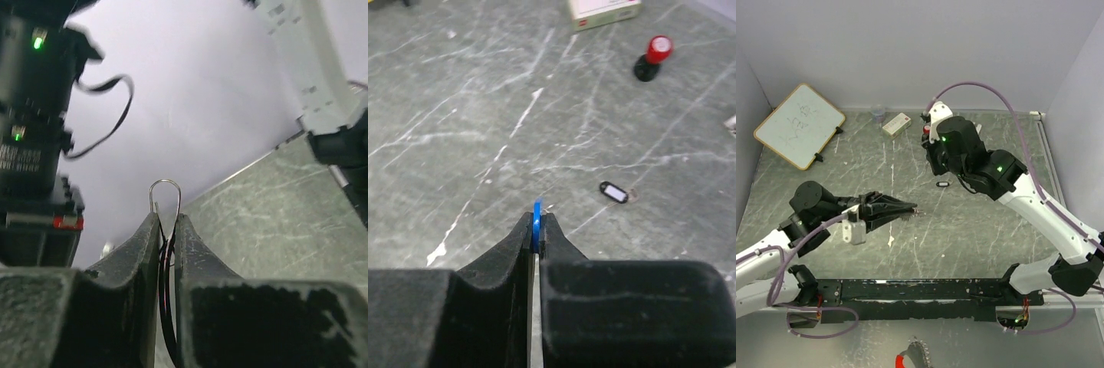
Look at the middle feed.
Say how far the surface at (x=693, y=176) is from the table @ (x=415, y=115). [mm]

456

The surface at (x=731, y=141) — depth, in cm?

49

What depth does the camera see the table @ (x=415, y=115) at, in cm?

48

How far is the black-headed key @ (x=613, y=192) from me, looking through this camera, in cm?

47

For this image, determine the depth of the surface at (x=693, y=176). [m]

0.48

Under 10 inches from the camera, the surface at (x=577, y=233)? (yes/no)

No.

